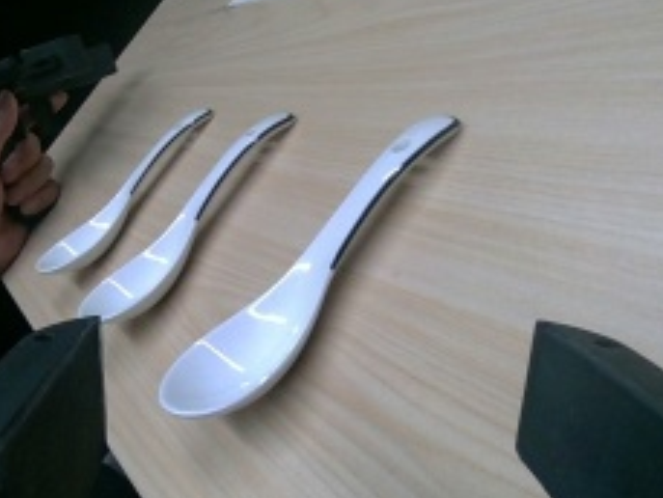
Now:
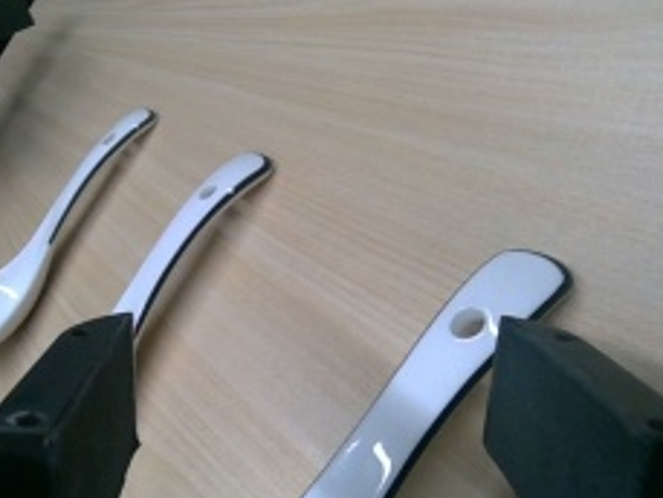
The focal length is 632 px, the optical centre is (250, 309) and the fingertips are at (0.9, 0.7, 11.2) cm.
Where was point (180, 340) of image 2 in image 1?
[229, 225]
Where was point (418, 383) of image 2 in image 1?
[368, 181]
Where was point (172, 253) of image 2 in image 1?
[220, 173]
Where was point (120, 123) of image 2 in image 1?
[184, 120]
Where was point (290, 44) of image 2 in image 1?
[309, 54]
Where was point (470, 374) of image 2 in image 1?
[394, 172]
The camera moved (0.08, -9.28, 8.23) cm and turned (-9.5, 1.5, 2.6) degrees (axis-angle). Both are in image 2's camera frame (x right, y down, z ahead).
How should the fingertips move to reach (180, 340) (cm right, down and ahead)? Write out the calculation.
In image 1: (229, 225)
Lens distortion: small
With the camera's turn undone = (229, 225) rotated by (9.5, -1.5, -2.6) degrees = (205, 116)
Disparity in y = 116 - 340 = -224 px
Pixels from centre = 116 - 309 = -193 px
Depth = (focal length * move down - pixels from centre * move ahead) / disparity = (632 * (-9.28) - (-193) * 8.23) / (-224) = (-5864.96 - (-1588.39)) / (-224) = -4276.57 / (-224) = 19.1 cm
Right of the camera = (x - centre x) * depth / focal length = (180 - 250) * 19.1 / 632 = -2.1 cm
Down from the camera = (y - centre y) * depth / focal length = (340 - 309) * 19.1 / 632 = 0.9 cm
From the fingertips = (right, down, depth) - fingertips = (-2.1, 0.9, 19.1) - (0.9, 0.7, 11.2) = (-3.0, 0.2, 7.9) cm
Would the fingertips close on that exact spot? no
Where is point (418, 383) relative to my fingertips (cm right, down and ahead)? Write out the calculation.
In image 1: (368, 181)
Lens distortion: small
With the camera's turn undone = (368, 181) rotated by (9.5, -1.5, -2.6) degrees = (348, 63)
Disparity in y = 63 - 383 = -320 px
Pixels from centre = 63 - 309 = -246 px
Depth = (focal length * move down - pixels from centre * move ahead) / disparity = (632 * (-9.28) - (-246) * 8.23) / (-320) = (-5864.96 - (-2024.58)) / (-320) = -3840.38 / (-320) = 12.0 cm
Right of the camera = (x - centre x) * depth / focal length = (418 - 250) * 12.0 / 632 = 3.2 cm
Down from the camera = (y - centre y) * depth / focal length = (383 - 309) * 12.0 / 632 = 1.4 cm
From the fingertips = (right, down, depth) - fingertips = (3.2, 1.4, 12.0) - (0.9, 0.7, 11.2) = (2.3, 0.7, 0.8) cm
Would the fingertips close on that exact spot? maybe
